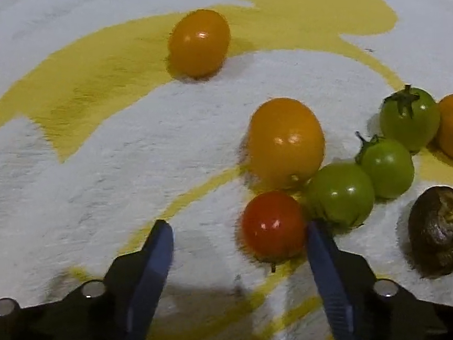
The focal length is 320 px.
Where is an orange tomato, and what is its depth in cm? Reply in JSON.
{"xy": [200, 38], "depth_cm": 17.2}
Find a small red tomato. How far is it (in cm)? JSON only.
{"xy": [273, 218], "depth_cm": 11.6}
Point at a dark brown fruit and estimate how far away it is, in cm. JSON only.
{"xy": [445, 234], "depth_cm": 11.2}
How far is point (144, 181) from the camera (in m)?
0.143
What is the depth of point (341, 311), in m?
0.076
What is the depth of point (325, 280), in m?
0.095
